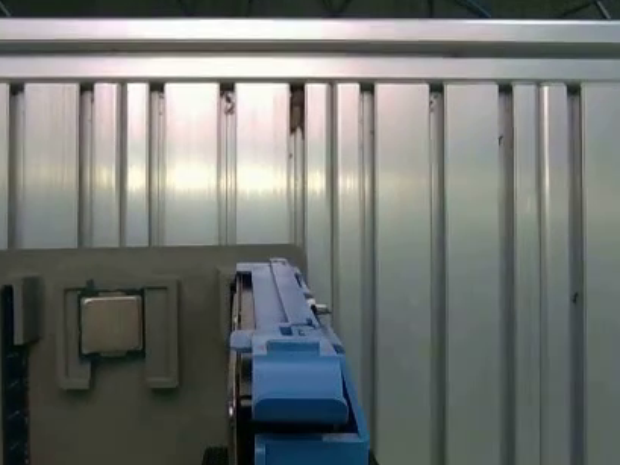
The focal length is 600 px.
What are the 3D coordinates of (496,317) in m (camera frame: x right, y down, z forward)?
(0.105, 0.048, 0.354)

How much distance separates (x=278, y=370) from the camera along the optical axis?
0.12 meters

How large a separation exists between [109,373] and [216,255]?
0.284ft

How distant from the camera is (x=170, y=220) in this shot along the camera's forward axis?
334 millimetres

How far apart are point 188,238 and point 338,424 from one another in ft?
0.76

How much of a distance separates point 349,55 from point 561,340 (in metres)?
0.20

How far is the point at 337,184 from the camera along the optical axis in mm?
347

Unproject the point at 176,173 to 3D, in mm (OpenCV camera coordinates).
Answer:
(-76, -33, 336)

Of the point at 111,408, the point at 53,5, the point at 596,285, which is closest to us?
the point at 111,408

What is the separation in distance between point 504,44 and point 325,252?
157 mm

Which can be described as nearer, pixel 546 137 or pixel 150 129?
pixel 150 129

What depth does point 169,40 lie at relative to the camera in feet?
1.10

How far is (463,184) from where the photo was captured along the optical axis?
14.00 inches

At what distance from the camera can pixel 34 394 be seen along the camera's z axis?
0.31 meters

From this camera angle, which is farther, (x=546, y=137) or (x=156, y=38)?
(x=546, y=137)

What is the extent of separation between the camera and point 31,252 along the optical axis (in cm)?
31.6

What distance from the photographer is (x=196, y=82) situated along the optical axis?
33.9cm

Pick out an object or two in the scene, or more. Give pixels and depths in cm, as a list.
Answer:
- disk [294,435]: 11.4 cm
- small silver processor chip [109,321]: 31.0 cm
